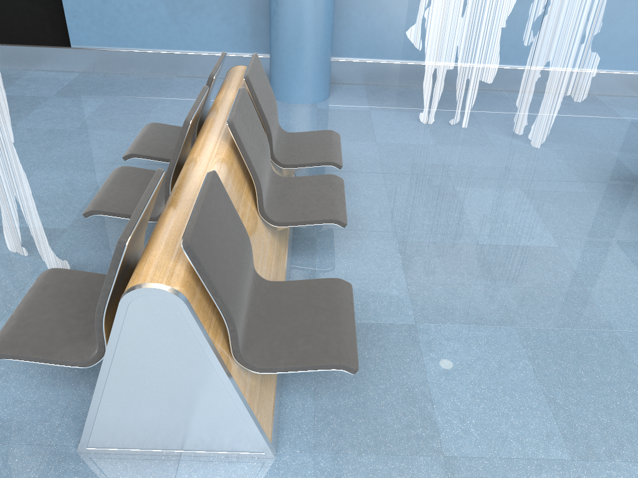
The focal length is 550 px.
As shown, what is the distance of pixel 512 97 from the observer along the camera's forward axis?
5686 millimetres

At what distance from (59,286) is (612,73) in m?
5.75

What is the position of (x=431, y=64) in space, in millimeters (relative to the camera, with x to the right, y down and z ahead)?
(952, -1479, 4676)

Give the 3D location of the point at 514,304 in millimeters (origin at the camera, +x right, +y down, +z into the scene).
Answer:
(1017, 341, 2868)

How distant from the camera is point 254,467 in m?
2.02

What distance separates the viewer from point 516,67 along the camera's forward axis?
5734 millimetres

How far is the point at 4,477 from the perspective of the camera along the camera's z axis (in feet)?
6.36

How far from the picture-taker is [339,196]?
2920mm

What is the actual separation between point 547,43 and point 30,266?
12.8ft

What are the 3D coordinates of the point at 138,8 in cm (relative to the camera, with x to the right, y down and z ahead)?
(-178, -227, 543)

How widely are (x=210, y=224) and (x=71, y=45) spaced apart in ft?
15.7

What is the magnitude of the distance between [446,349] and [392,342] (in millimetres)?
252

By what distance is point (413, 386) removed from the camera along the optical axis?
7.79ft

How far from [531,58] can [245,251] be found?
3335 millimetres

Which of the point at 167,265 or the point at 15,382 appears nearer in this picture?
the point at 167,265

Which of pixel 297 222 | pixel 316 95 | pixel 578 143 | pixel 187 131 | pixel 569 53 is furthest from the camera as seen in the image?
pixel 316 95

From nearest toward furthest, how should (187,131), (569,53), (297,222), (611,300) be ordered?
(187,131) < (297,222) < (611,300) < (569,53)

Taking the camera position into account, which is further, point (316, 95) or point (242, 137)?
point (316, 95)

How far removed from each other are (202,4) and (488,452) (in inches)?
192

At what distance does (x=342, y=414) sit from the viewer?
2234 mm

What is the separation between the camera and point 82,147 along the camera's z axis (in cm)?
423

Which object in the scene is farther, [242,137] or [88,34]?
[88,34]

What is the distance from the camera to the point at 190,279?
173 centimetres
